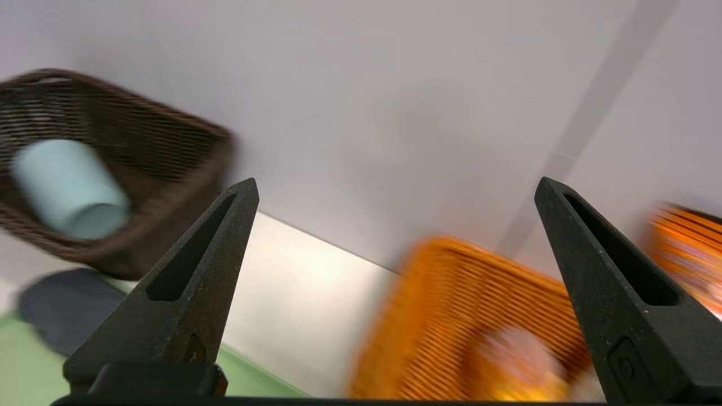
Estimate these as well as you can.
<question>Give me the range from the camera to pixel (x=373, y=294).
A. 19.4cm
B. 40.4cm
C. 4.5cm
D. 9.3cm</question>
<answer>B.</answer>
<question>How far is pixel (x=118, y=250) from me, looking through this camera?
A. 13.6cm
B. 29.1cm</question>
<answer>B.</answer>
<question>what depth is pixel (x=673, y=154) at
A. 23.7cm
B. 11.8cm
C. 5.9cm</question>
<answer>A.</answer>
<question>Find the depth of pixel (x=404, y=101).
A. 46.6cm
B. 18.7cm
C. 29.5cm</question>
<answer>C.</answer>
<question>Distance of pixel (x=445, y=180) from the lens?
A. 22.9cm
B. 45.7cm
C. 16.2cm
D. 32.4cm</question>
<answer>D.</answer>
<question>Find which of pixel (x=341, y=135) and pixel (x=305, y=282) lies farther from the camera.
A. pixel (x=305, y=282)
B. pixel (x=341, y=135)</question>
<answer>A.</answer>
